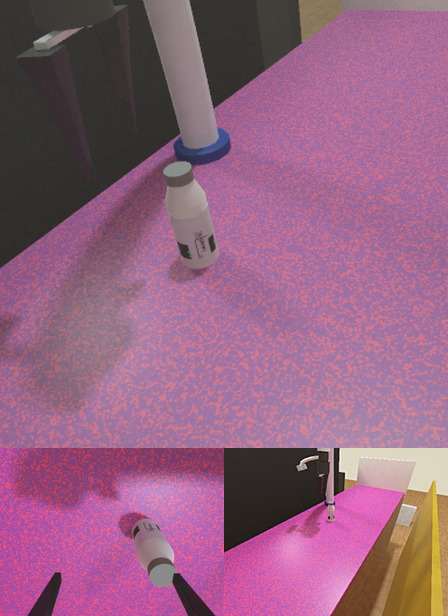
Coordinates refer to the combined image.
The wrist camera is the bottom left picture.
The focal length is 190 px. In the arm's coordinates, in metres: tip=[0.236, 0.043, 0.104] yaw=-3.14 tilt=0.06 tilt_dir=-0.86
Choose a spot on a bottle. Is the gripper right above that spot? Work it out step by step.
Bottle: at (154, 552)
Where the gripper would land: (114, 511)
Error right in the picture ≈ 0.046 m
Error up in the picture ≈ -0.018 m
Picture right, in the arm's axes = (cos(yaw), sin(yaw)) = (cos(-3.14), sin(-3.14)) = (-1.000, -0.002)
Picture up, in the arm's axes = (-sin(yaw), cos(yaw)) = (0.002, -1.000)
Move = error right · picture right + error up · picture up = 0.046 · (-1.000, -0.002) + (-0.018) · (0.002, -1.000) = (-0.046, 0.018) m
Target = tip + move = (0.236, 0.043) + (-0.046, 0.018) = (0.190, 0.061) m
Distance to move = √((-0.046)² + 0.018²) = 0.049 m
Lined up (within 0.02 m)? 0.049 ≥ 0.02, so no
